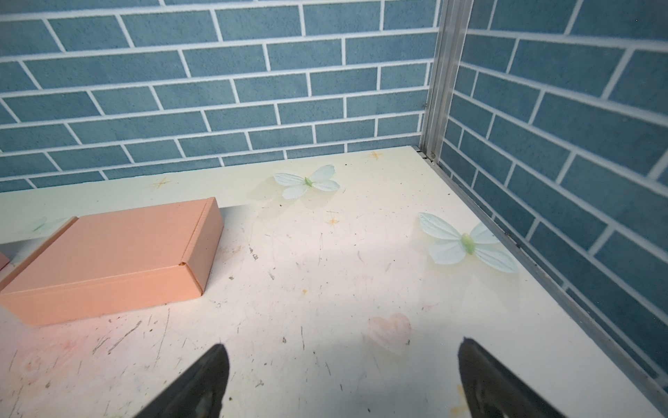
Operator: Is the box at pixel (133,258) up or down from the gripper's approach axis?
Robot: Move the gripper down.
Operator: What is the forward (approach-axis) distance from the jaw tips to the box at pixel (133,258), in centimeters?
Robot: About 11.8cm, forward only.
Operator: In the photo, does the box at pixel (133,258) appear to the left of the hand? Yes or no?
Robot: Yes.
